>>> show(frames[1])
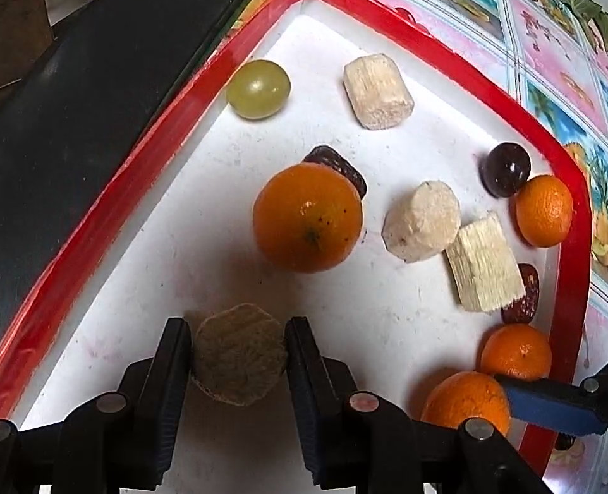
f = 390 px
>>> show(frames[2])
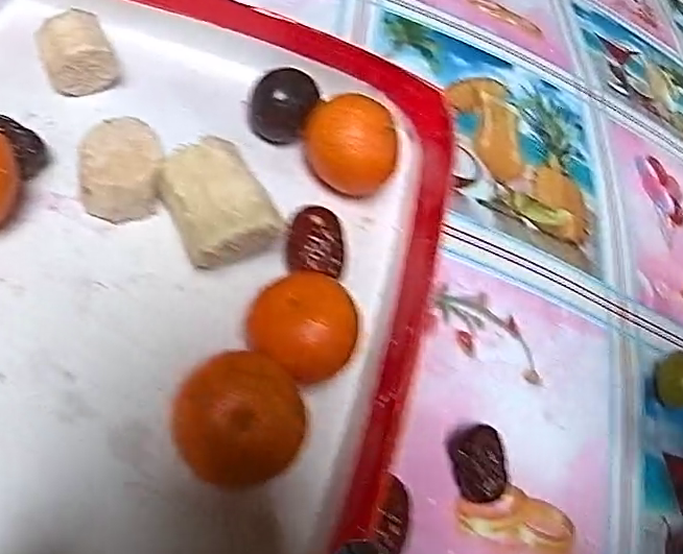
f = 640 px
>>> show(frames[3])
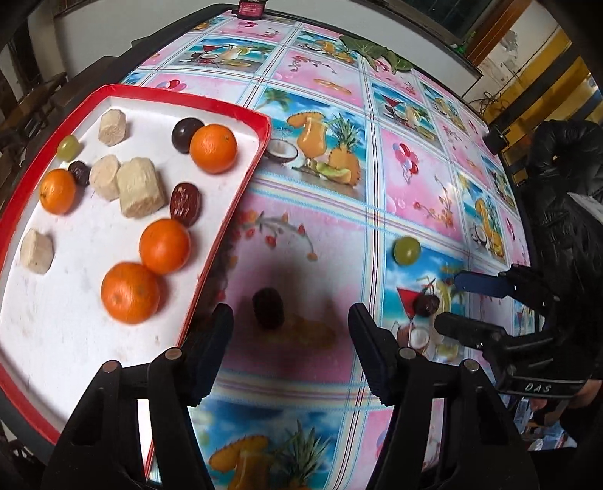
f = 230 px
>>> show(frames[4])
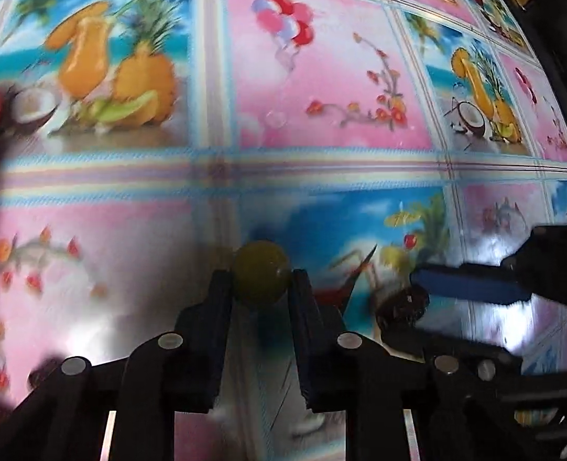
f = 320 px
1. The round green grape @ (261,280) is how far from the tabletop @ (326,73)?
~0.126 meters
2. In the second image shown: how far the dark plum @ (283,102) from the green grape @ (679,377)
~0.201 meters
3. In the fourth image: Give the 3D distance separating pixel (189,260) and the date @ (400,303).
~0.095 meters
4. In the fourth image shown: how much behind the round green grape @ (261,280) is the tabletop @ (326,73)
~0.055 meters
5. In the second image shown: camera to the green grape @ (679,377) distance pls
~0.256 meters
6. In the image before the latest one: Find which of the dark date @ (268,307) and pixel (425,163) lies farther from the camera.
pixel (425,163)
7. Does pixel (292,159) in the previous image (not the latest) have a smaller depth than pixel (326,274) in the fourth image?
no
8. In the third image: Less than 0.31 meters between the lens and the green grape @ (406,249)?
yes
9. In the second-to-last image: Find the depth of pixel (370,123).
~0.254 meters
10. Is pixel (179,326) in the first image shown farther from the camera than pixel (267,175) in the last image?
no
